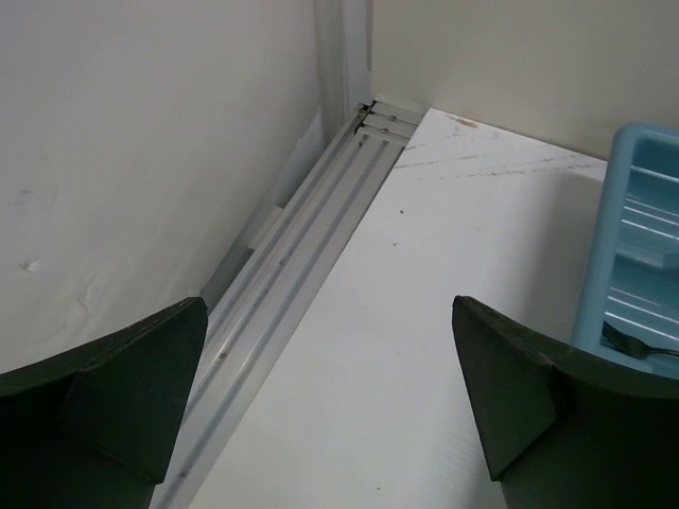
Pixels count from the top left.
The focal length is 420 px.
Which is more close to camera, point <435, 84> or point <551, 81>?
Point <551, 81> is closer to the camera.

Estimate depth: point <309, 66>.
Roughly 556 millimetres.

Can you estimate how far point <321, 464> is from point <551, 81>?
About 482 millimetres apart.

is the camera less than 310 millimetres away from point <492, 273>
nope

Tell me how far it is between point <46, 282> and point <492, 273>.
It comes to 405 millimetres.

